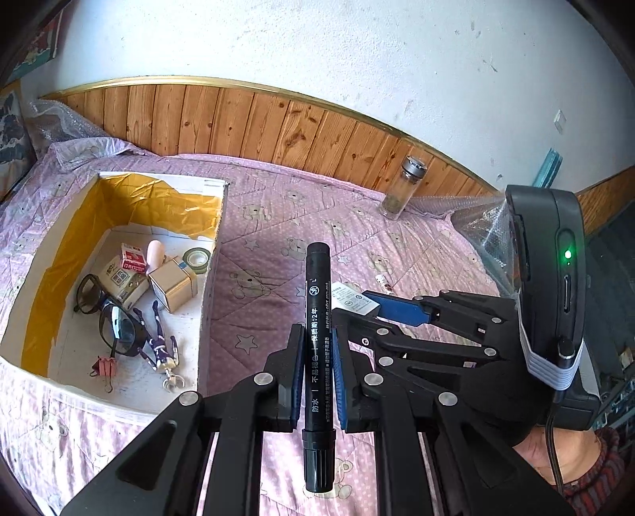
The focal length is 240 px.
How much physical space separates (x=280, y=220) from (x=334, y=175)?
282mm

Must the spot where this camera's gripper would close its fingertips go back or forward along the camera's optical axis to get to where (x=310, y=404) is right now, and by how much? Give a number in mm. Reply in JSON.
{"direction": "back", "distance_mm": 32}

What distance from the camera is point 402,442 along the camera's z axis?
4.9 cm

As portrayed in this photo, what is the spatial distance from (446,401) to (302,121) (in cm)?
64.9

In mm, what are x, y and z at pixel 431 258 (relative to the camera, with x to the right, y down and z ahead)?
(304, -28, 603)

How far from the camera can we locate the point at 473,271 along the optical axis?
0.655 meters

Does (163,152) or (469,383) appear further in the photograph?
(163,152)

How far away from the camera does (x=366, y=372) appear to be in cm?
8.4

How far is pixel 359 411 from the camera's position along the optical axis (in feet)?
0.219

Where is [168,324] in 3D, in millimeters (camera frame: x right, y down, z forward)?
(-195, 72, 270)

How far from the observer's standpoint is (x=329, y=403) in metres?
0.100

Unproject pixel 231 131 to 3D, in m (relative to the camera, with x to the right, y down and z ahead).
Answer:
(-0.224, -0.361, 0.537)

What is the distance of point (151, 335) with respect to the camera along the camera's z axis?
24.8 centimetres

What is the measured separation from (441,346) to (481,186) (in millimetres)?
913

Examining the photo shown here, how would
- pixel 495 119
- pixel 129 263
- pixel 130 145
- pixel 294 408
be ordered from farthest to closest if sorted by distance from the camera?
pixel 495 119, pixel 130 145, pixel 129 263, pixel 294 408

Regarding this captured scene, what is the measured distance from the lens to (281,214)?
511mm

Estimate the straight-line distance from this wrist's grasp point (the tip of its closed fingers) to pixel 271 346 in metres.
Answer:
0.198

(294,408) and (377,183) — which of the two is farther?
(377,183)

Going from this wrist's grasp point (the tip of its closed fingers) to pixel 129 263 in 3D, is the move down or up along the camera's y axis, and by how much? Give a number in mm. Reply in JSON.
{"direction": "up", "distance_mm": 43}

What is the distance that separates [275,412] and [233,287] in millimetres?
303

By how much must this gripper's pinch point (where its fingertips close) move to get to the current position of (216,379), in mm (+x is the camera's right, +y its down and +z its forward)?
(-119, 96, 121)

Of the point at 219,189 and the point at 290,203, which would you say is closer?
the point at 219,189

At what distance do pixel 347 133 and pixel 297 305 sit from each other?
1.594 ft

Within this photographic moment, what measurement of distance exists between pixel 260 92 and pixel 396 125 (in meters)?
0.377

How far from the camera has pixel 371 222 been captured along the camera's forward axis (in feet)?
2.024

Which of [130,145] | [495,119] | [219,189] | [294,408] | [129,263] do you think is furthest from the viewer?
[495,119]

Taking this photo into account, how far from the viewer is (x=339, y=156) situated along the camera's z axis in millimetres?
632
